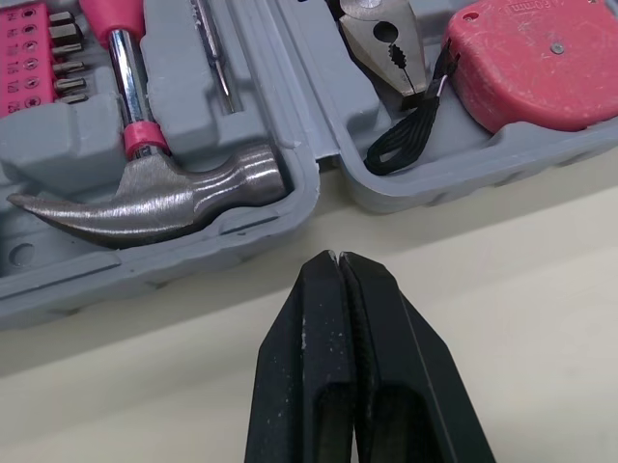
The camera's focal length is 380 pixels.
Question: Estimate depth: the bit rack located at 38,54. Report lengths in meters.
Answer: 0.125 meters

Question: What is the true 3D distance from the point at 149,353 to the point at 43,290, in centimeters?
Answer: 3.2 centimeters

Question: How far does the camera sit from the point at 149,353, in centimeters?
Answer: 10.5 centimeters

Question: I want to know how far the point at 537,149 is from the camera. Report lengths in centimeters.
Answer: 11.1 centimeters

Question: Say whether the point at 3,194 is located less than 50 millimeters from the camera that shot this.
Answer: No

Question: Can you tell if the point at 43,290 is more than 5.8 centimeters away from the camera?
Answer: Yes

